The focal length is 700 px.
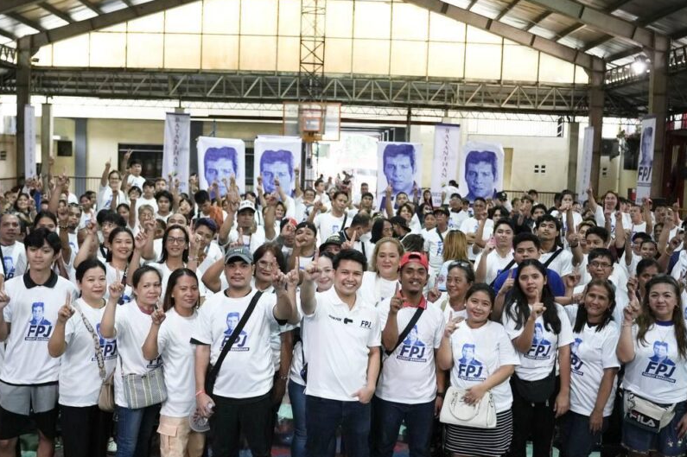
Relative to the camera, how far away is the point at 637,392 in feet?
14.3

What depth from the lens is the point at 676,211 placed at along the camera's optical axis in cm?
798

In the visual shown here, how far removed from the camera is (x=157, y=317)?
162 inches

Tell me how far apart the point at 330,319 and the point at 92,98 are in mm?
22538

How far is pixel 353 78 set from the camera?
21.8 metres

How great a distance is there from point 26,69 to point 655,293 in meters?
20.3

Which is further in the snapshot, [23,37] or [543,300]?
[23,37]

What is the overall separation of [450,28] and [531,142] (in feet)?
18.1

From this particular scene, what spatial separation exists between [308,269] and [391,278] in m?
1.17

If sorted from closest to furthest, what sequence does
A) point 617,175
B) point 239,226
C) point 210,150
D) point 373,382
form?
1. point 373,382
2. point 239,226
3. point 210,150
4. point 617,175

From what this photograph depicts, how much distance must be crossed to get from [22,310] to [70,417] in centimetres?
73

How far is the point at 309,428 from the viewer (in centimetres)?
430

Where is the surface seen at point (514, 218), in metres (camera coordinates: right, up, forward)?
(2.35, 0.13, 9.68)

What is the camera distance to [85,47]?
22.5 metres

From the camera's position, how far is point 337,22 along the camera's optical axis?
74.4 feet

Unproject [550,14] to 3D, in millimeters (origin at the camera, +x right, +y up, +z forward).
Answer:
(5514, 5700, 18777)

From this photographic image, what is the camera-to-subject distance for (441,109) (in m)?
22.8

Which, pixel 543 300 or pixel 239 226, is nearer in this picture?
pixel 543 300

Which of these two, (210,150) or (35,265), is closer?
(35,265)

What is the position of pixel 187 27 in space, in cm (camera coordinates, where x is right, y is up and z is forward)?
(-503, 647, 2252)

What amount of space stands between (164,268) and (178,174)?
10.5 metres

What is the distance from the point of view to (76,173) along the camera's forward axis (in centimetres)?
2532

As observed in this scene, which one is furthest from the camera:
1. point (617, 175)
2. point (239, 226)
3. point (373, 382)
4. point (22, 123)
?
point (617, 175)
